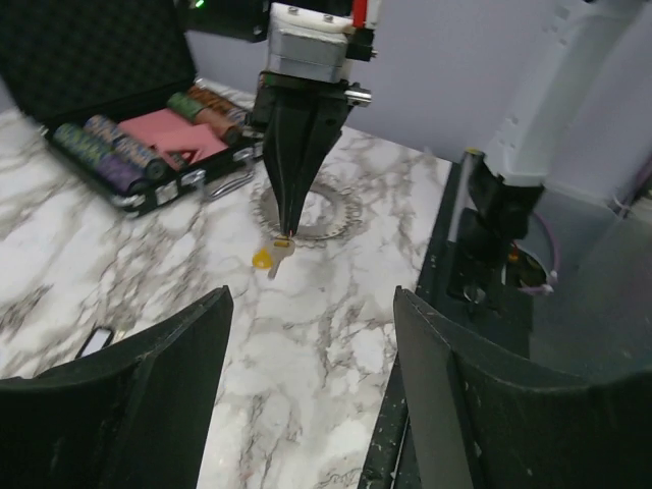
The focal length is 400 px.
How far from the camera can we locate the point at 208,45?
84.2 cm

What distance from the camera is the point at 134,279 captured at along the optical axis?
0.457 metres

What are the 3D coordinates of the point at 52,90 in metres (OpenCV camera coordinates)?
(-0.404, -0.233, 0.577)

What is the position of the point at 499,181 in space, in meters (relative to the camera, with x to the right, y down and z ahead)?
(0.202, -0.080, 0.469)

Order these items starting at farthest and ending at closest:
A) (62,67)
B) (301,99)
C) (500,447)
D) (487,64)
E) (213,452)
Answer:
(487,64), (62,67), (213,452), (301,99), (500,447)

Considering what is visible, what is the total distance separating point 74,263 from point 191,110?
32.7cm

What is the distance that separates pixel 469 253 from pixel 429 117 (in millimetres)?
342

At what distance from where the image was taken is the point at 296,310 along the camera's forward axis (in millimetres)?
465

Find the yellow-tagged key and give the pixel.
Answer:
[272, 254]

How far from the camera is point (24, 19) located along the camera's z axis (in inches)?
21.16

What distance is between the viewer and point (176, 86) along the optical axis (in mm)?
713

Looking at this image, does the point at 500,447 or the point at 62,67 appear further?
the point at 62,67

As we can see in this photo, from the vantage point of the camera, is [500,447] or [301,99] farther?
[301,99]

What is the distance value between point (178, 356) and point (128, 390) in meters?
0.024

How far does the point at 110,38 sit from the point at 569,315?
794 millimetres

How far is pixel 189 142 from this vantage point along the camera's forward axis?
61.6cm

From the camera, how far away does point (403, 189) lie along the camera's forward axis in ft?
2.210

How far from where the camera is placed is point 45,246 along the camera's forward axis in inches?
18.43
